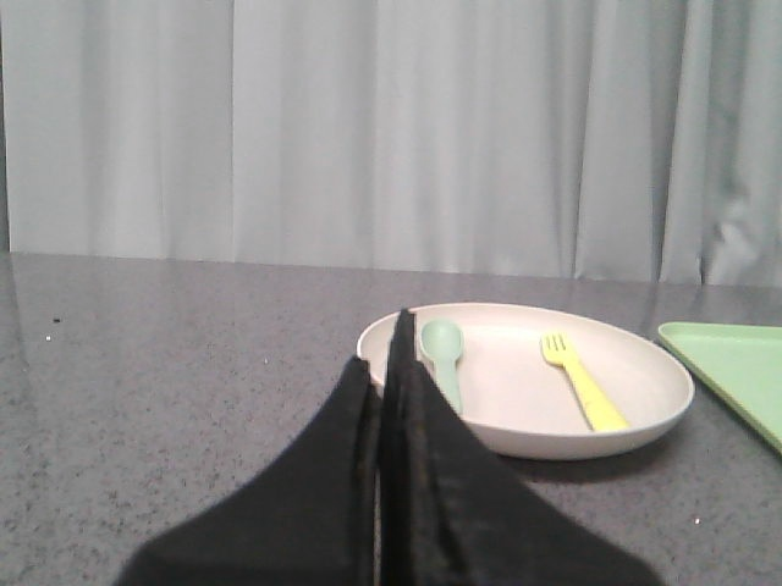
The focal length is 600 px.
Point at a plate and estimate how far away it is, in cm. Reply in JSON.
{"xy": [519, 408], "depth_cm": 41.0}
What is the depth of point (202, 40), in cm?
72.0
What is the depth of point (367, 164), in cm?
75.4
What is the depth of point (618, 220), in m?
0.762
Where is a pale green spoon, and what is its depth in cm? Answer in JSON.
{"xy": [441, 335], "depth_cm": 48.4}
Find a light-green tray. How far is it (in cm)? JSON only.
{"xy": [737, 359], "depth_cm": 51.4}
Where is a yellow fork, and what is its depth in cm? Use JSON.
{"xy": [604, 418], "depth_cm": 37.6}
